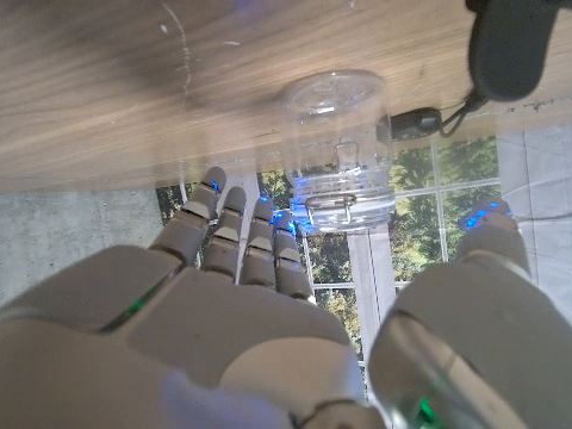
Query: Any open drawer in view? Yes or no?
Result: No
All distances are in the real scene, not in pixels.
Query: Any idea how far the point at 279,48 is from the point at 26,94?
Result: 142 mm
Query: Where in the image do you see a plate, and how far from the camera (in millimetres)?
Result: This image doesn't seem to have a plate in it.
Query: Give the depth of the hinged jar relative to the camera.
Result: 171 mm
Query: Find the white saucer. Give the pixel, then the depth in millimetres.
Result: I can't tell, because I don't see any white saucer.
